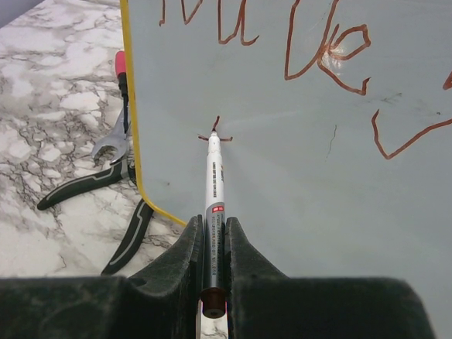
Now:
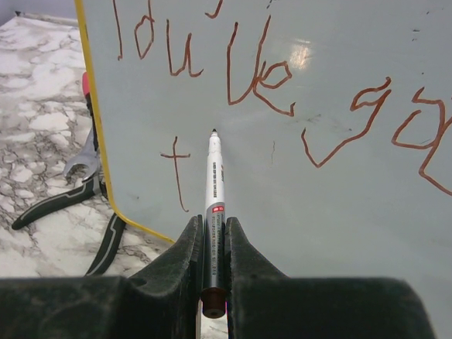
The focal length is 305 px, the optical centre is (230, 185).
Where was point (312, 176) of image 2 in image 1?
[378, 168]
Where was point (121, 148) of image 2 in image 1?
[155, 128]
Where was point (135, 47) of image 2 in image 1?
[180, 9]
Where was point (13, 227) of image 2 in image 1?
[38, 208]
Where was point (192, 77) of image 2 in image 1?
[244, 46]
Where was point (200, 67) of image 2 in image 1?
[256, 33]
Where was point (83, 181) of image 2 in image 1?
[111, 164]
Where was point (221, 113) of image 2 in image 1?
[275, 90]
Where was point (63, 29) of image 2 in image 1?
[99, 8]
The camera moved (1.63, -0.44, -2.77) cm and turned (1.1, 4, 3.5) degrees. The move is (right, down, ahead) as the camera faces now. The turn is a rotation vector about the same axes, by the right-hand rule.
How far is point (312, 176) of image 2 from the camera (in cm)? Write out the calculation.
Match in image 1: (378, 168)
Lens distortion: small
Without the rotation = (378, 168) rotated by (-1.1, -4, -3.5) degrees = (351, 166)
Disparity in x = 351 - 312 = 39 px
Pixels from centre = 351 - 230 = 121 px
Depth = (focal length * move right - pixels from centre * move ahead) / disparity = (305 * 1.63 - 121 * (-2.77)) / 39 = (497.15 - (-335.17)) / 39 = 832.32 / 39 = 21.3 cm
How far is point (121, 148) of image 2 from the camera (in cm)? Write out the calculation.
Match in image 1: (155, 128)
Lens distortion: small
Without the rotation = (155, 128) rotated by (-1.1, -4, -3.5) degrees = (129, 138)
Disparity in y = 138 - 148 = -10 px
Pixels from centre = 138 - 185 = -47 px
Depth = (focal length * move down - pixels from centre * move ahead) / disparity = (305 * (-0.44) - (-47) * (-2.77)) / (-10) = (-134.2 - 130.19) / (-10) = -264.39 / (-10) = 26.4 cm
